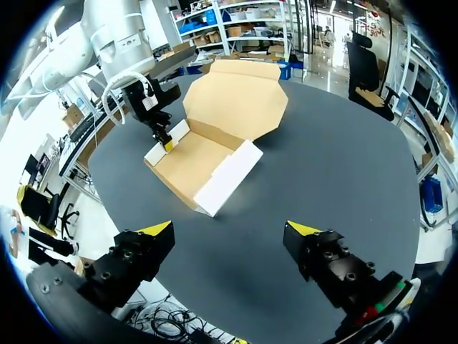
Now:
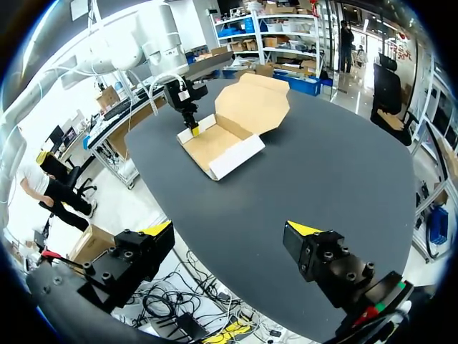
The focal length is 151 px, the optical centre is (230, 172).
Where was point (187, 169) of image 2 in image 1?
[154, 201]
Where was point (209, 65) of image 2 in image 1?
[172, 63]
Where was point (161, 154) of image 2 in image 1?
[123, 181]
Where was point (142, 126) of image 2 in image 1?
[104, 145]
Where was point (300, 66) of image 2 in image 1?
[267, 52]
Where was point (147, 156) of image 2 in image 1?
[110, 185]
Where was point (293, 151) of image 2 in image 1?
[284, 157]
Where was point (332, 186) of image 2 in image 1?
[339, 197]
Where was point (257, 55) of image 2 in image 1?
[221, 47]
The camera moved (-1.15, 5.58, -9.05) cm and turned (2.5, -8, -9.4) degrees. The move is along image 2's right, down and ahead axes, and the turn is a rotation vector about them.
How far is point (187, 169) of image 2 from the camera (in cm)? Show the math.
Match in image 1: (154, 201)
Lens distortion: too large to triangulate
Estimated depth ≈ 38.6 cm
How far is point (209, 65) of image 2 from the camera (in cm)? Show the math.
Match in image 1: (172, 63)
Lens distortion: too large to triangulate
Estimated depth ≈ 183.6 cm
